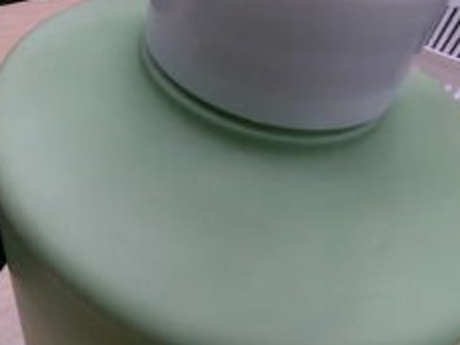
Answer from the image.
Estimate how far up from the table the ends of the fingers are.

5.7 inches

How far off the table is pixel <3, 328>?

0.0 inches

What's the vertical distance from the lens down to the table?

8.8 inches

